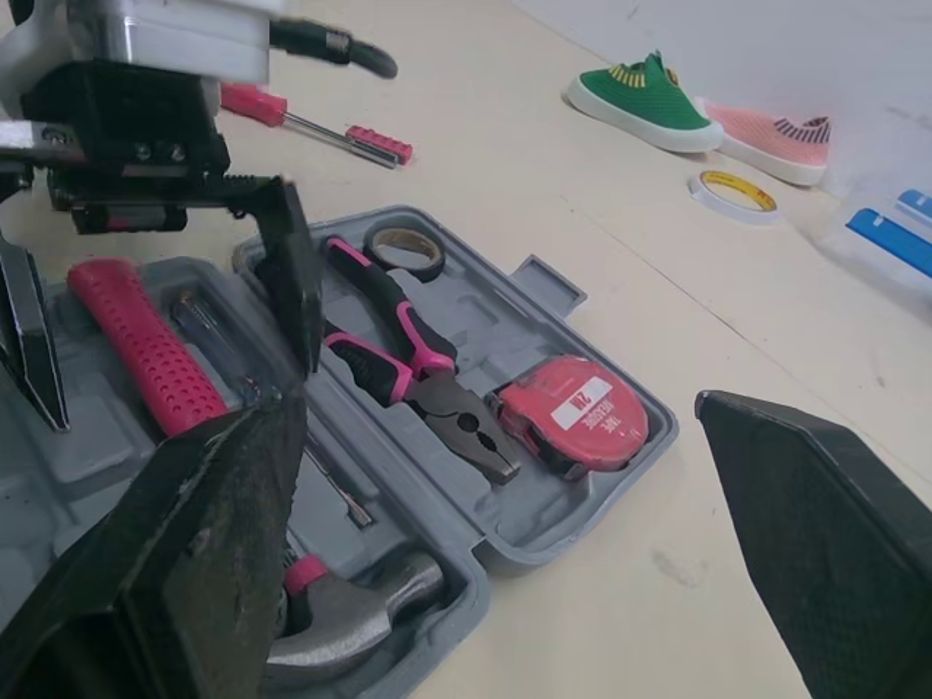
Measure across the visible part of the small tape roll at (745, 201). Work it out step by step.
Actual size ≈ 9.1 cm
Endpoints: (692, 179), (779, 215)
Apparent size = √((779 - 692)² + (215 - 179)²) = 94 px
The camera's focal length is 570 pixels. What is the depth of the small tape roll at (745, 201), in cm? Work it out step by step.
Distance from the camera = focal length · actual size / apparent size = 570 · 9.1 / 94 = 55.2 cm
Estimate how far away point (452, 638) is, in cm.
16.4
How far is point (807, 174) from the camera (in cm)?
63.3
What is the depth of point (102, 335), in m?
0.22
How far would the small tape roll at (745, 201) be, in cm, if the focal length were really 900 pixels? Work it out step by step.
Distance from the camera = focal length · actual size / apparent size = 900 · 9.1 / 94 = 87.1 cm
